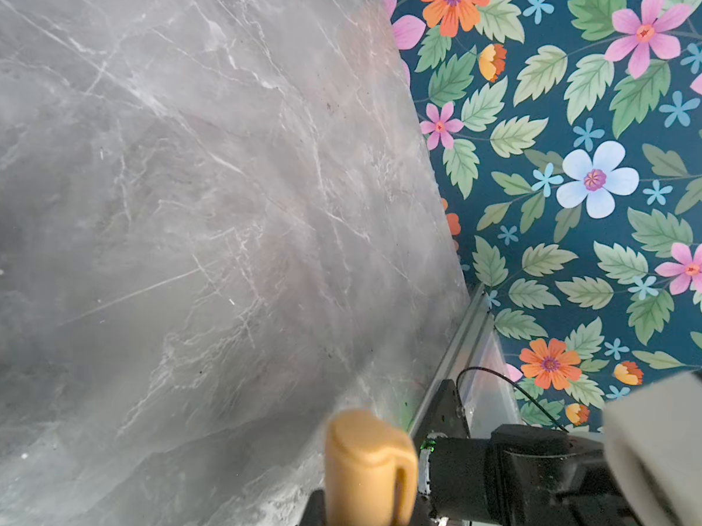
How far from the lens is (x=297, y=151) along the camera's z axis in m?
0.29

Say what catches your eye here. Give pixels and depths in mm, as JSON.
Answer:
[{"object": "tan cap", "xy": [364, 481], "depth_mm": 65}]

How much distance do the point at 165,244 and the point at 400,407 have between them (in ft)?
0.78

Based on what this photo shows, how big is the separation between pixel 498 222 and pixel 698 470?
52.3 cm

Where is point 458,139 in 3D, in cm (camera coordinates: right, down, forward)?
(15.1, -15.8, 55.1)

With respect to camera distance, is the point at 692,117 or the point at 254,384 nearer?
the point at 254,384

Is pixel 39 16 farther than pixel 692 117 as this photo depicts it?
No

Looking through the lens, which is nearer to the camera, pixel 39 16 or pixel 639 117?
pixel 39 16

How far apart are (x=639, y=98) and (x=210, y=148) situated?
0.47 meters

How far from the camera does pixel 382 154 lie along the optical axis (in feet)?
1.32

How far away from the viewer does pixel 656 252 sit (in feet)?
1.57

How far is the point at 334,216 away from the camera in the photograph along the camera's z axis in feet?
1.03

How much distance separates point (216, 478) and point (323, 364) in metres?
0.10

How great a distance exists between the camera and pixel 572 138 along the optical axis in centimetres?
48.6

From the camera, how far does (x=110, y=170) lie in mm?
183

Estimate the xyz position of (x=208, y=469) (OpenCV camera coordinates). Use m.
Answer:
(-0.070, 0.095, 0.191)

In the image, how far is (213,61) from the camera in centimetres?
24.4

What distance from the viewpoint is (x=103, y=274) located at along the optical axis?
171mm
